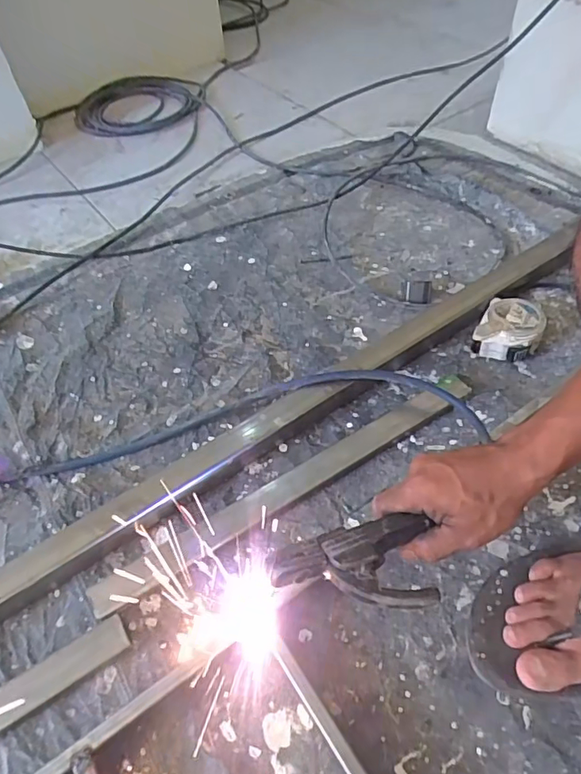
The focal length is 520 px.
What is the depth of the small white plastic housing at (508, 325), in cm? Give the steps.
Endpoints: (474, 329), (545, 329)
True size ≈ 9.0 cm
Size in pixels = 545 − 474 = 71 px
Depth = focal length × true size ÷ size in pixels = 520 × 9.0 ÷ 71 = 65.9 cm
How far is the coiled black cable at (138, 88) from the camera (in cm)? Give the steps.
Endpoints: (74, 113), (203, 97)
True size ≈ 27.5 cm
Size in pixels = √((203 − 74)² + (113 − 97)²) = 130 px
Depth = focal length × true size ÷ size in pixels = 520 × 27.5 ÷ 130 = 110.0 cm
